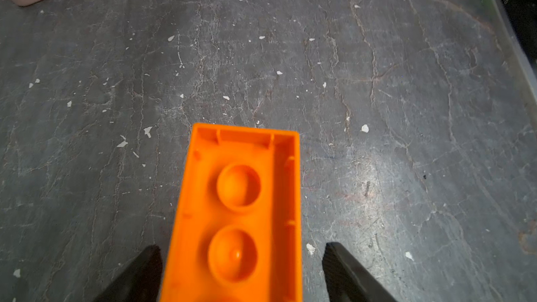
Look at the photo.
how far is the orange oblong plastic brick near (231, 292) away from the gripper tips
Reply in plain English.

Straight-line range from the fingertips to the orange oblong plastic brick: 3.9 centimeters.

